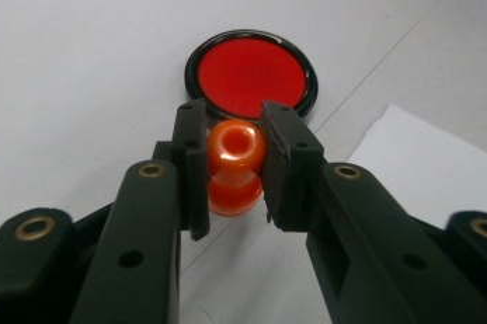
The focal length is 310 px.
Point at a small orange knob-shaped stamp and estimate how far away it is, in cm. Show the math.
Pixel: (235, 138)
Endpoints: (236, 119), (236, 215)
Size in pixels = 215 - 119 = 96 px
True size ≈ 3.3 cm
Depth = focal length · true size / size in pixels = 310 · 3.3 / 96 = 10.7 cm
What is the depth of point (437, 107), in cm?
16.8
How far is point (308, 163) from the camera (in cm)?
8.0
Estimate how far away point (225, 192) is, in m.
0.104
